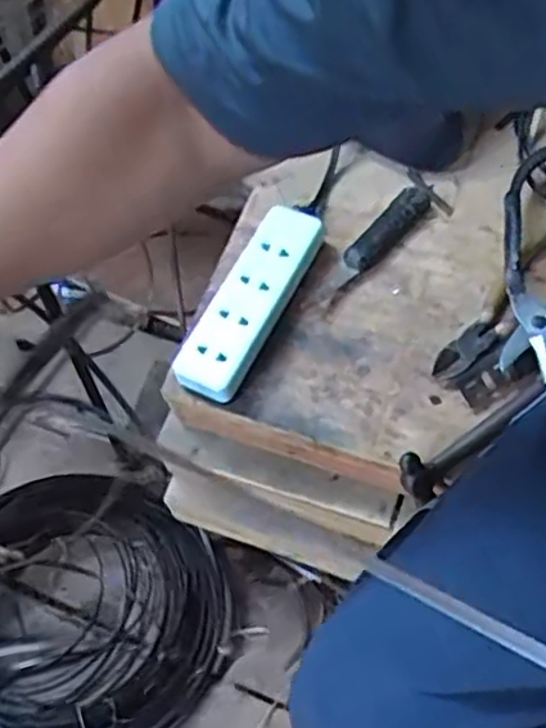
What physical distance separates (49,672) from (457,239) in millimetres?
585

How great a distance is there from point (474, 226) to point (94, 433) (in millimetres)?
518

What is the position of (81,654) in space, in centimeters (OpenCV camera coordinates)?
(-19.7, 29.9, 77.8)

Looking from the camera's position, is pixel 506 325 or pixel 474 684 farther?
pixel 506 325

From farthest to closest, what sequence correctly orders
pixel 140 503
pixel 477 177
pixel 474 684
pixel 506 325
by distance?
1. pixel 140 503
2. pixel 477 177
3. pixel 506 325
4. pixel 474 684

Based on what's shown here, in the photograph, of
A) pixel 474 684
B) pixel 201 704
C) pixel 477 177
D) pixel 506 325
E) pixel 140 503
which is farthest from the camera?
pixel 140 503

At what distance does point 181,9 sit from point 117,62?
38 mm

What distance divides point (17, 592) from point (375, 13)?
73.5 centimetres

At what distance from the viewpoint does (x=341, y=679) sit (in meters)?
0.426

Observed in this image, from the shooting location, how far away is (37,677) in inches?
30.37

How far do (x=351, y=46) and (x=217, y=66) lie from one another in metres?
0.064

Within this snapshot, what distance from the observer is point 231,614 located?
80.3 centimetres

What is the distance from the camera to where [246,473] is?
0.623 metres

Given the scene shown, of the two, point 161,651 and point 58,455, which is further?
point 58,455

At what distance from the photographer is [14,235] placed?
1.170 feet

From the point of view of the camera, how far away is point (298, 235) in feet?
1.977

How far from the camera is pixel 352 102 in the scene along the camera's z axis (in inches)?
11.69

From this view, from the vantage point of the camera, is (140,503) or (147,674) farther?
(140,503)

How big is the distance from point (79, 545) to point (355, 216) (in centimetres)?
49.8

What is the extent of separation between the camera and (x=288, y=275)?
589 mm

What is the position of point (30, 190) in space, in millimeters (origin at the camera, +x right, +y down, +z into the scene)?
(-108, -77, 342)

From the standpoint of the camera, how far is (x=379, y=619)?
0.430 metres

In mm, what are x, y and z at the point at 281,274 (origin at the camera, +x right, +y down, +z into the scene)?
(7, -70, 589)
